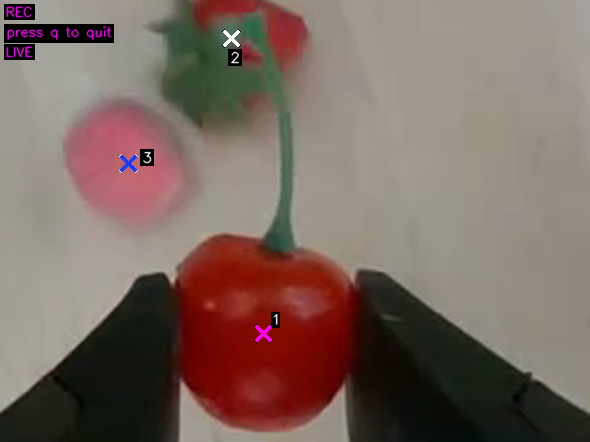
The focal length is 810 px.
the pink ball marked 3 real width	0.028 metres
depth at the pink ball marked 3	0.204 metres
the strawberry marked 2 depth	0.199 metres
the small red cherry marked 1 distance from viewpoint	0.093 metres
